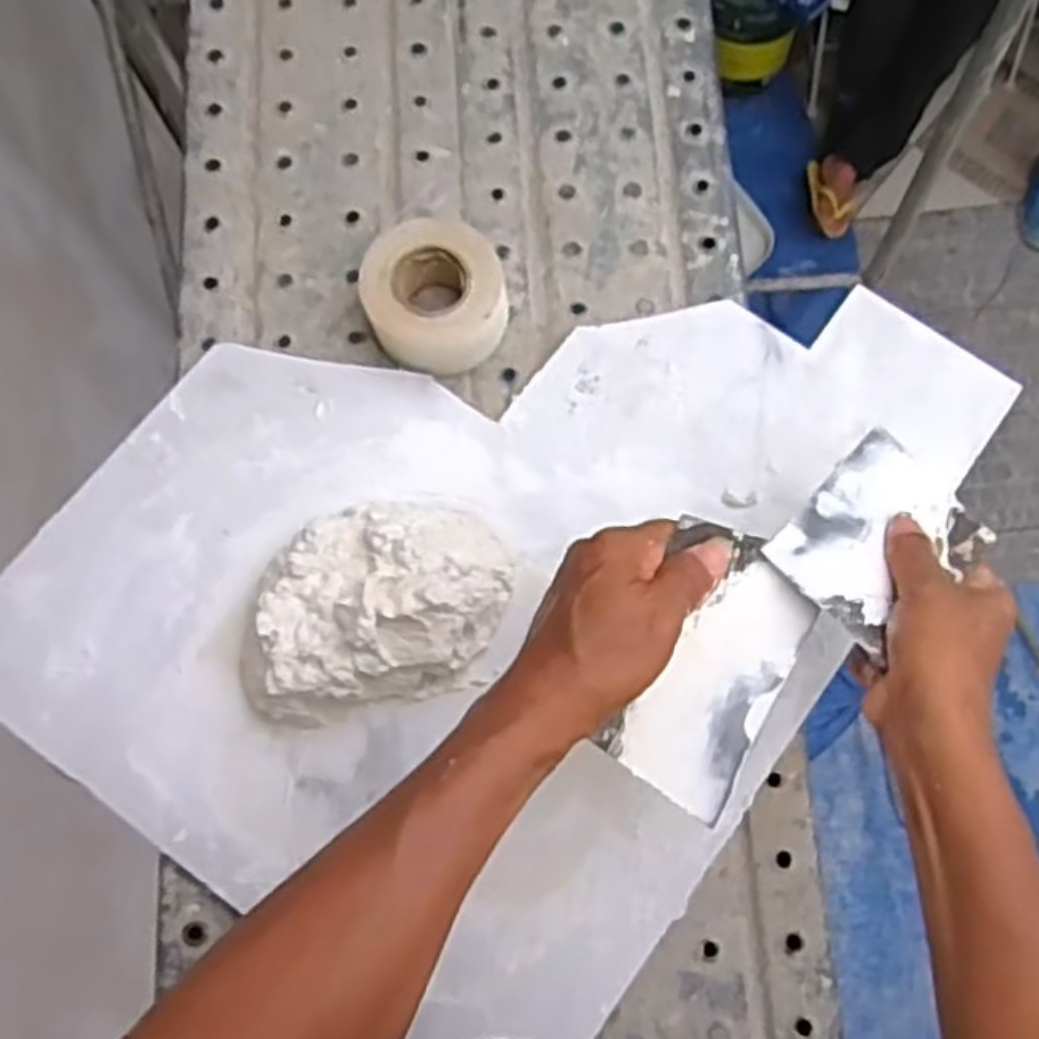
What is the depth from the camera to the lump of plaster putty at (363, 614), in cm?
65.1
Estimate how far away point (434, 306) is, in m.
0.705
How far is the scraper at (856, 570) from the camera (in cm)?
57.0
